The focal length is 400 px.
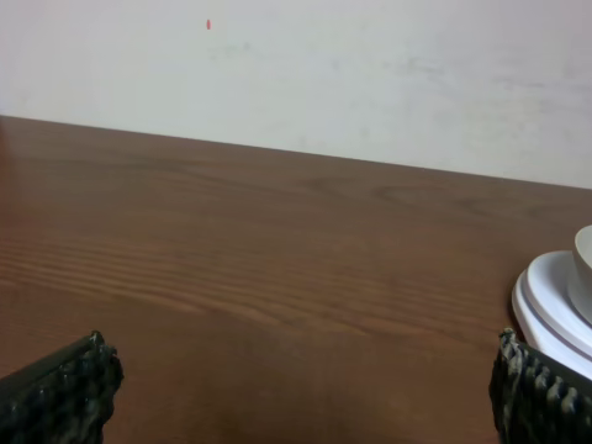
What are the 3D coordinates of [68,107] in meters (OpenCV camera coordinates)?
(-0.353, -0.177, 0.629)

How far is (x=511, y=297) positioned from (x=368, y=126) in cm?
32.0

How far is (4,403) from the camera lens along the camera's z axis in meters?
0.065

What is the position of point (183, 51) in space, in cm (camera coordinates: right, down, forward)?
(-15.7, -23.8, 56.2)

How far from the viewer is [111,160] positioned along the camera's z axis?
1.737 ft

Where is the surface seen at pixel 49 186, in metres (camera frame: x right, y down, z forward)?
(-0.278, -0.040, 0.460)

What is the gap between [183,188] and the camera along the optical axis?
48.2cm

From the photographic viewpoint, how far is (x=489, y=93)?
539 millimetres

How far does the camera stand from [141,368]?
10.78 inches

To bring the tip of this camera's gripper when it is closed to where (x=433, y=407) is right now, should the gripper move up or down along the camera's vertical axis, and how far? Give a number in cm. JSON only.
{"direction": "down", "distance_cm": 9.1}

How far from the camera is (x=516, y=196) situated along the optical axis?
536mm

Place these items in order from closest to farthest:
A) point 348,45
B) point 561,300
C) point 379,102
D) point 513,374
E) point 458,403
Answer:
point 513,374 < point 458,403 < point 561,300 < point 348,45 < point 379,102

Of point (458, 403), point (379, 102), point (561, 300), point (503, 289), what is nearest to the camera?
point (458, 403)

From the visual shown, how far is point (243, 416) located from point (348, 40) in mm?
468

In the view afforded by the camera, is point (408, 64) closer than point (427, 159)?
Yes

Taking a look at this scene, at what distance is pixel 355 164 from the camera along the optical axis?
0.584m

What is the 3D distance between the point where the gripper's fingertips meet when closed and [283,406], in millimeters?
184

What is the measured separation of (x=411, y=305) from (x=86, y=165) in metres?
0.424

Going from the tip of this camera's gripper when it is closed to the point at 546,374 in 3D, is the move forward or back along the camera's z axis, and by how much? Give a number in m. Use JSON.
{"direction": "back", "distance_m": 0.018}

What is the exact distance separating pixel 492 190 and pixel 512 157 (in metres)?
0.077

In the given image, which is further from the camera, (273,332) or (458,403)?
(273,332)

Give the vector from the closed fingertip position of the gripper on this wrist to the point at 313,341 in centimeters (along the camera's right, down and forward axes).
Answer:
(1.2, 5.7, 20.9)

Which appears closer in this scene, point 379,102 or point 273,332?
point 273,332

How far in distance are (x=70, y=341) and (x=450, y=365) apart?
0.907ft

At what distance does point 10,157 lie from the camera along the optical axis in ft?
1.681

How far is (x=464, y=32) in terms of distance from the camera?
1.655ft

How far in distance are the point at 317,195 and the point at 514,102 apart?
30.9 cm
